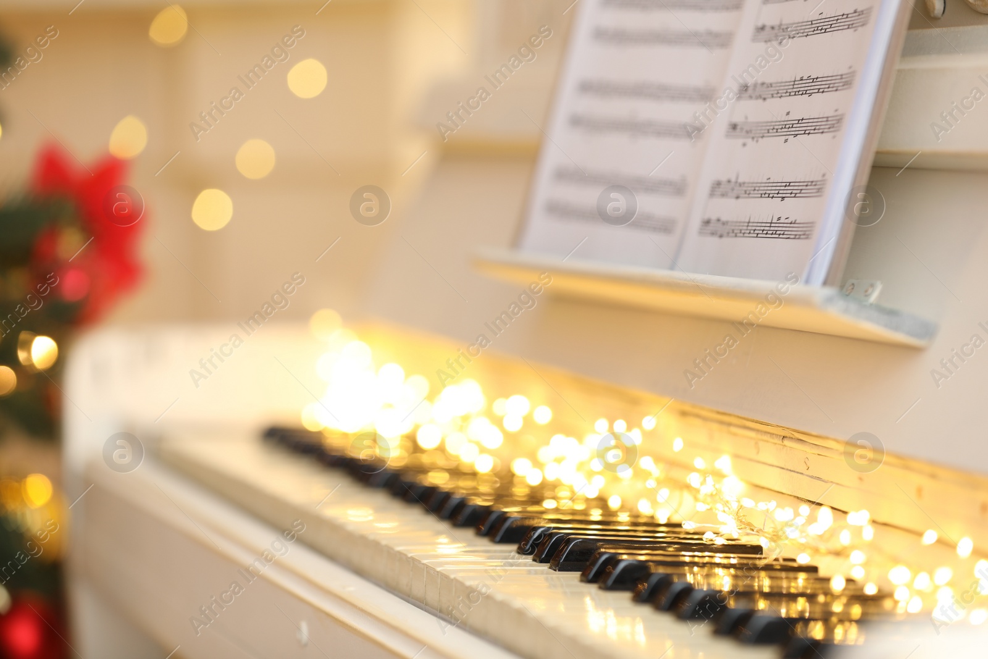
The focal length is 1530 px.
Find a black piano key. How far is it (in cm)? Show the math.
Pixel: (593, 543)
Edge pixels: (553, 555), (761, 545)
Span in pixels = sqrt((761 - 553)**2 + (555 - 545)**2) = 208 px
Physical span ~ 8.5 cm
Distance = focal length * physical span / span in pixels = 1530 * 8.5 / 208 = 62.5 cm
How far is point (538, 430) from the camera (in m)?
0.799
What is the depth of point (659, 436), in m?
0.707
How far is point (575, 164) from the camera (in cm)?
77.5
